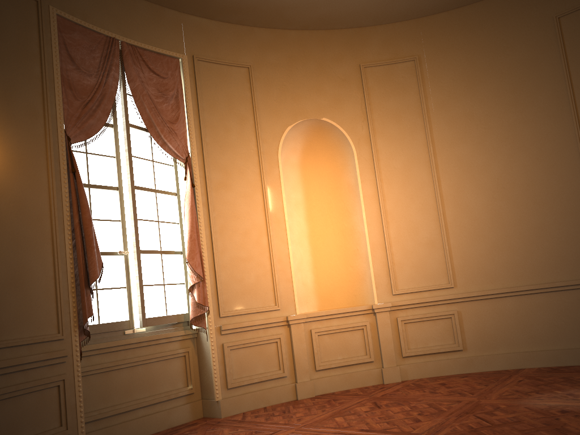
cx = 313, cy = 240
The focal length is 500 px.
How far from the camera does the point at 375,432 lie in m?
3.73

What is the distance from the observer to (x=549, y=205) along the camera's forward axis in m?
5.51

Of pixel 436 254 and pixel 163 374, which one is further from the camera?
pixel 436 254

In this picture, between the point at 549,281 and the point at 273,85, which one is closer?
the point at 549,281

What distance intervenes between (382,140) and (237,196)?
1.89m

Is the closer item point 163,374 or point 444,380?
point 163,374

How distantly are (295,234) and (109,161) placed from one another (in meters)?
2.26

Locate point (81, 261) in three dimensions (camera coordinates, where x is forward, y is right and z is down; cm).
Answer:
(403, -186, 17)

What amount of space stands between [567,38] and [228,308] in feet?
15.3

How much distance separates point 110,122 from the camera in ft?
15.9

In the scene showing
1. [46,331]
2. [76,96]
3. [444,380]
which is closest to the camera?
[46,331]

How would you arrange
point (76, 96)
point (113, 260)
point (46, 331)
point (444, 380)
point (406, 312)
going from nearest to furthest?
point (46, 331) < point (76, 96) < point (113, 260) < point (444, 380) < point (406, 312)

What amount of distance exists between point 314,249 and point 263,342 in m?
1.42

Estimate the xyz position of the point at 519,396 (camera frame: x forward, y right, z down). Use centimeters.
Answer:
(428, 176, 132)

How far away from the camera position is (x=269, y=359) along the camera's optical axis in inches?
209

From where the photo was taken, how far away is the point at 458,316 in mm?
5733

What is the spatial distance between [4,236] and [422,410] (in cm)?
348

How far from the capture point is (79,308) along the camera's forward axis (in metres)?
4.13

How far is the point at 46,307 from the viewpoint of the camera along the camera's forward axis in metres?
3.78

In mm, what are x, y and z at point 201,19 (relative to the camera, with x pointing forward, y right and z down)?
(5556, -1237, -2446)

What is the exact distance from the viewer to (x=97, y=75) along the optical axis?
14.9ft

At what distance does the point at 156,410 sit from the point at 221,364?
734 mm

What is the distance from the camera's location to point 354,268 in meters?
6.09
